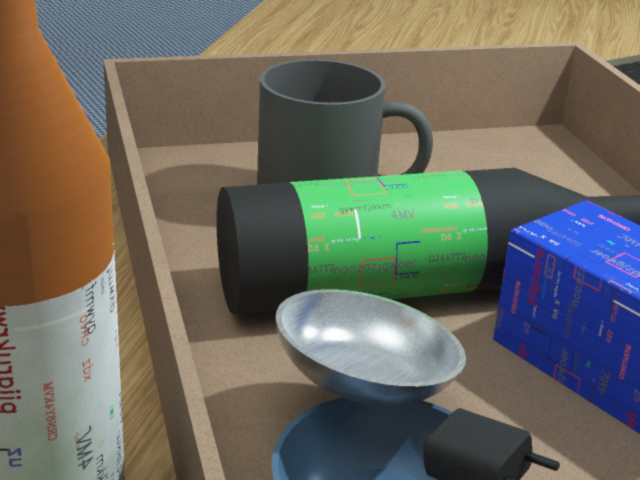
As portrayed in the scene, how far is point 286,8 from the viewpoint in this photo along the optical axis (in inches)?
47.12

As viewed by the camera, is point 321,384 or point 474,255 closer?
point 321,384

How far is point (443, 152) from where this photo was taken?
86.4cm

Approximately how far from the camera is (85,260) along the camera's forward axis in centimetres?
37.9

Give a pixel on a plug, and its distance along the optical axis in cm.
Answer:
(480, 450), 46.2 cm

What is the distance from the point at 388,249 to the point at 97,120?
256.1 cm

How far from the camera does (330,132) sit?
2.284 feet

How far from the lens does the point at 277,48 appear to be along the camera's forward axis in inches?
42.36

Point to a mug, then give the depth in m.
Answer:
(327, 128), 0.694 m

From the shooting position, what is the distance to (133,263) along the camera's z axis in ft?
2.206

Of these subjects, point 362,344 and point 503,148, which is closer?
point 362,344

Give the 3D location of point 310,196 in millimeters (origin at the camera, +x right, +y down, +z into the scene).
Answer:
(-6, -25, 615)

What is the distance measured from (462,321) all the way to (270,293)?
12.3cm

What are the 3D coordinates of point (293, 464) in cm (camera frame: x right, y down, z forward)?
(-1.2, 10.5, 49.4)

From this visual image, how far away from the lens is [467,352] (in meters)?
0.616

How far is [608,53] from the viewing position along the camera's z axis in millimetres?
1119

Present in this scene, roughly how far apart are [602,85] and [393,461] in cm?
45.4

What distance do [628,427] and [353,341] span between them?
0.154 metres
